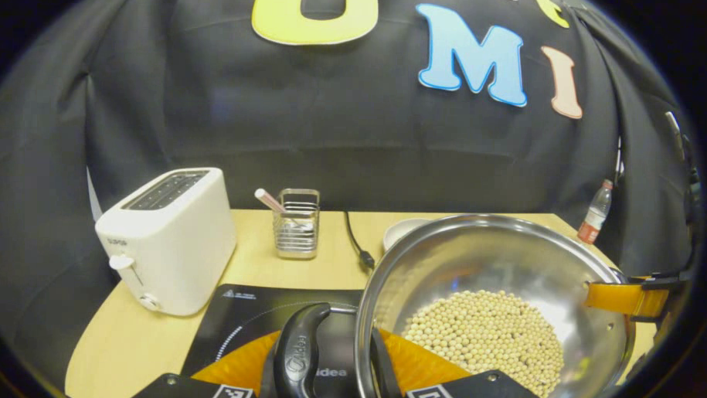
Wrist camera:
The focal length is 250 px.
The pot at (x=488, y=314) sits 192 mm from the camera.
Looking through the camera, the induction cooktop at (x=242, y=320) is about 230 mm away.
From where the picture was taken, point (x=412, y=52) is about 493 mm away.
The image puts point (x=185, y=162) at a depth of 532 mm.
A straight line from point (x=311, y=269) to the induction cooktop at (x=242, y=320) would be 194 mm long.
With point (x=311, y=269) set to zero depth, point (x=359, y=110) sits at 135 mm.
